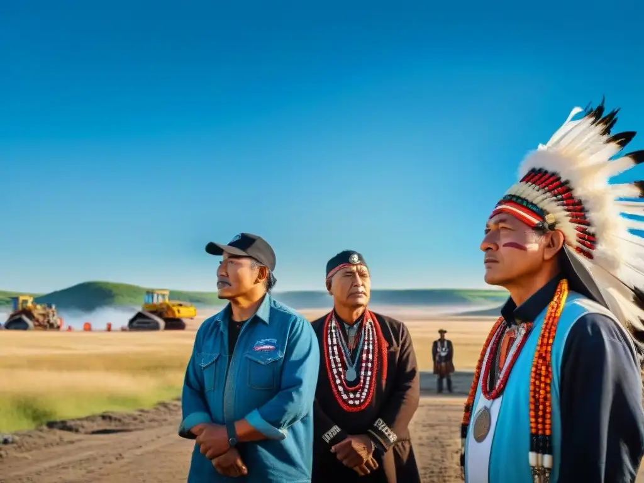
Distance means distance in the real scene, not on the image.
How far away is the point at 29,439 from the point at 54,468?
5.65 feet

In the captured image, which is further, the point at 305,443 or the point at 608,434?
the point at 305,443

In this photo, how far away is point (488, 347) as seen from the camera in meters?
2.89

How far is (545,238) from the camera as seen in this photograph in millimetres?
2572

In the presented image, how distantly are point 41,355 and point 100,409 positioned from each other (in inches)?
325

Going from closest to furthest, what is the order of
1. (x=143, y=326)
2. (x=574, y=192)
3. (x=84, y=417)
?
1. (x=574, y=192)
2. (x=84, y=417)
3. (x=143, y=326)

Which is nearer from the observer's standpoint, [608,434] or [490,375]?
[608,434]

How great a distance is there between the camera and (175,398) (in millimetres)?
13258

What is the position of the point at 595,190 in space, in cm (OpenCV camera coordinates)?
(127, -24, 262)

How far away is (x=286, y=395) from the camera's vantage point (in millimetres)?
3328

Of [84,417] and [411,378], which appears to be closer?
[411,378]

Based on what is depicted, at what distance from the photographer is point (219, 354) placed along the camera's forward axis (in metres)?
3.62

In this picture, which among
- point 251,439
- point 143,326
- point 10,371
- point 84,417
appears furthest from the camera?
point 143,326

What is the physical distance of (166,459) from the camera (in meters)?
7.91

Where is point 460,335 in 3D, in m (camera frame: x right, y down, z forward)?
(10.11, 6.85, 41.16)

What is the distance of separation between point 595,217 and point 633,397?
884mm

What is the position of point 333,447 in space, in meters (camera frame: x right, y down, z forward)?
(0.08, 1.43, 3.93)

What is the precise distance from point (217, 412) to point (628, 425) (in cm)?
232

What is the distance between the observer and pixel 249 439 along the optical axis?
129 inches

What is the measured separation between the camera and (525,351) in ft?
7.93

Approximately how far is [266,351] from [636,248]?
2.11 meters

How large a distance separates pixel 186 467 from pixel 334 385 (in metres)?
4.27

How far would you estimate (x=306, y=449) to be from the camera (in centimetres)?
351
